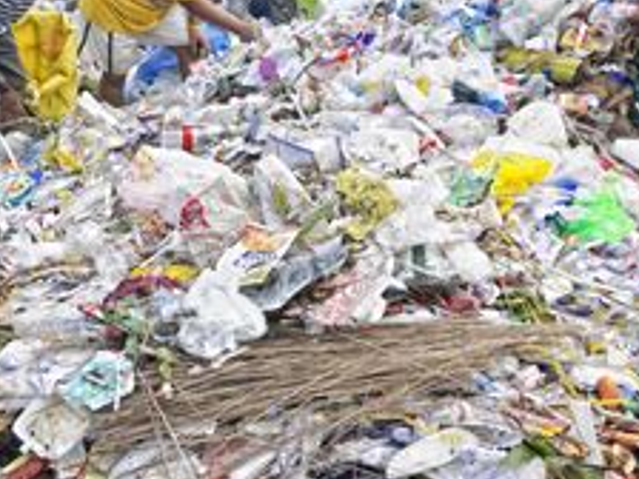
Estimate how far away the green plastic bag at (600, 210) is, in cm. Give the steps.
Edges: (557, 220), (634, 220)
True span ≈ 25.5 cm
Span in the image = 634 - 557 = 77 px
Focal length ≈ 1060 px
Depth = focal length * true span / span in the image = 1060 * 25.5 / 77 = 351.0 cm
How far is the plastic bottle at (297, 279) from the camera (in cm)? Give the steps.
Edges: (254, 303), (344, 242)
True span ≈ 28.3 cm
Span in the image = sqrt((344 - 254)^2 + (303 - 242)^2) = 109 px
Depth = focal length * true span / span in the image = 1060 * 28.3 / 109 = 275.2 cm
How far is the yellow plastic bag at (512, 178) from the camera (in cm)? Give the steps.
Edges: (496, 208), (553, 160)
True span ≈ 25.9 cm
Span in the image = sqrt((553 - 496)^2 + (208 - 160)^2) = 75 px
Depth = focal length * true span / span in the image = 1060 * 25.9 / 75 = 366.1 cm
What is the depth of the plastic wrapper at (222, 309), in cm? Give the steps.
Edges: (178, 320), (267, 320)
True span ≈ 21.8 cm
Span in the image = 267 - 178 = 89 px
Depth = focal length * true span / span in the image = 1060 * 21.8 / 89 = 259.6 cm
